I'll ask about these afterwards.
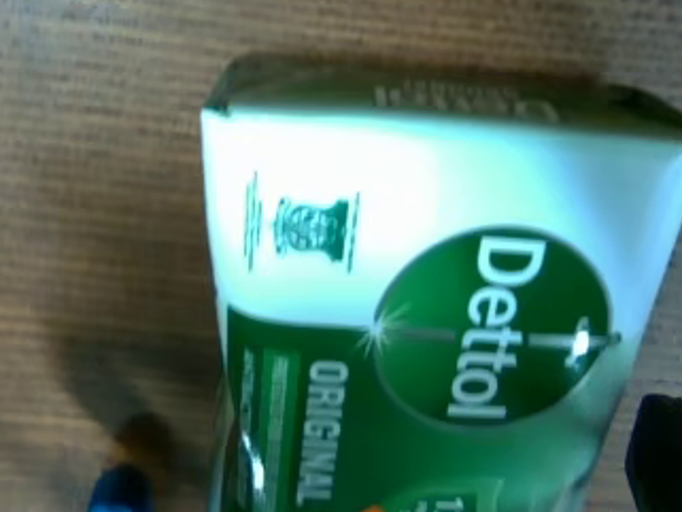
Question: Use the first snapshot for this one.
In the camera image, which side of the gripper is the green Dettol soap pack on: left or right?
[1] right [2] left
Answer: [1] right

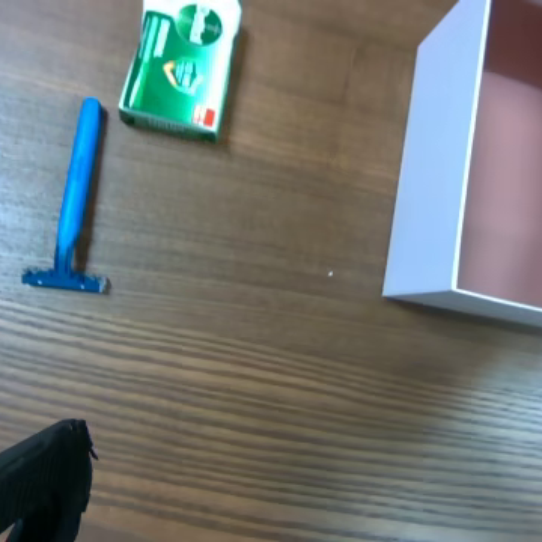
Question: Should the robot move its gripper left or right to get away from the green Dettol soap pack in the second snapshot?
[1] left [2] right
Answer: [2] right

